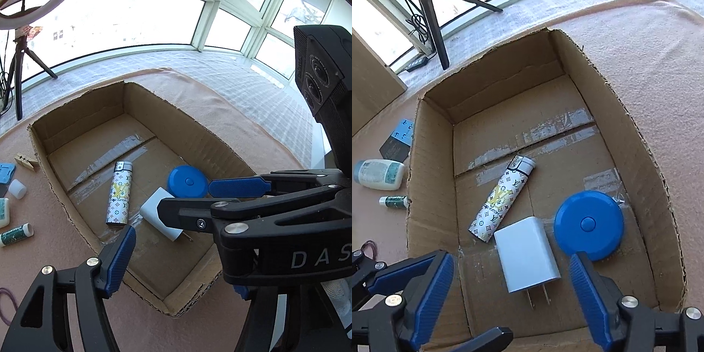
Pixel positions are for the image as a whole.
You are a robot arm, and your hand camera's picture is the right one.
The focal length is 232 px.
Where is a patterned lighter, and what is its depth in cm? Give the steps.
Position in the image: (500, 199)
Edge pixels: (477, 237), (527, 158)
Span in the image = √((527 − 477)² + (237 − 158)²) = 93 px
Actual span ≈ 8.1 cm
Distance = focal length × actual span ÷ span in the image = 232 × 8.1 ÷ 93 = 20.2 cm
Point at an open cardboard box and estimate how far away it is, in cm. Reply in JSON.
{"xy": [622, 145], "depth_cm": 14.4}
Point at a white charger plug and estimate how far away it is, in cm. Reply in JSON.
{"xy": [527, 259], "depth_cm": 15.1}
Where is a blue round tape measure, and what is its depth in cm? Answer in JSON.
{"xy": [588, 226], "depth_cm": 14.9}
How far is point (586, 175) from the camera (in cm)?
18.2
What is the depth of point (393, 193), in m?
0.301
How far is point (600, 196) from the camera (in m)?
0.152
